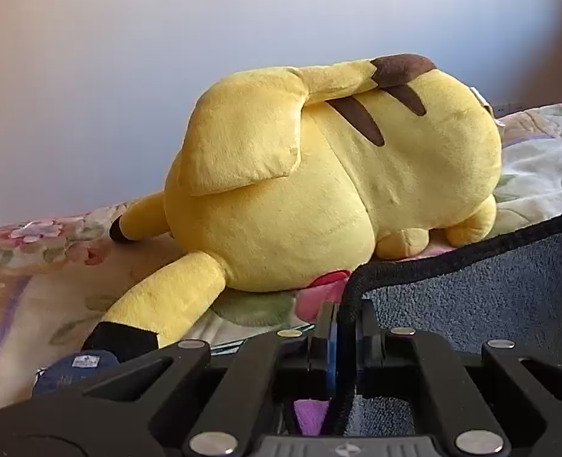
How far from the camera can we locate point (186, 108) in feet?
4.524

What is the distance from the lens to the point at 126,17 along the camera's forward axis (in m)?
1.231

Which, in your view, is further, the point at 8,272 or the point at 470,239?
the point at 8,272

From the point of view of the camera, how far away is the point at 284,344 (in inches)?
3.97

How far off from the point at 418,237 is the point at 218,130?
9.34 inches

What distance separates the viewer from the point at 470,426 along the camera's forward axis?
0.061m

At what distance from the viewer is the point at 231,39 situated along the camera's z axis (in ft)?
4.270

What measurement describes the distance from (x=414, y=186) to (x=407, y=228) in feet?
0.152

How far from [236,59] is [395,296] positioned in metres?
1.311

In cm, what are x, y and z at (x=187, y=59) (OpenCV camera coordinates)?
(-30.2, -51.5, 131.4)

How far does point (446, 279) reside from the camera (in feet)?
0.537

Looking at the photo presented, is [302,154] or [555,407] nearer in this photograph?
[555,407]

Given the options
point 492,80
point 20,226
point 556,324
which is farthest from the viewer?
point 492,80

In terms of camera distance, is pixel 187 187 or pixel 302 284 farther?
pixel 302 284

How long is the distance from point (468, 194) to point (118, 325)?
1.216 feet

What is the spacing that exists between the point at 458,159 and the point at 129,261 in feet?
1.364

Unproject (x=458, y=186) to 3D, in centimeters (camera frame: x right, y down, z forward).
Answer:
(18.6, -4.4, 44.8)

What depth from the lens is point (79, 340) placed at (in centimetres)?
41.9

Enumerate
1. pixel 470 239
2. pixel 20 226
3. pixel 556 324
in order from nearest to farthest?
1. pixel 556 324
2. pixel 470 239
3. pixel 20 226

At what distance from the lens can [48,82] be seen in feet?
4.189

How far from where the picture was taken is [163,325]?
37.0cm

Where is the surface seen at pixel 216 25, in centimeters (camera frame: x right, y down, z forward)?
(-21.5, -61.6, 127.8)

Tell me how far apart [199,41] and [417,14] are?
70.7 centimetres
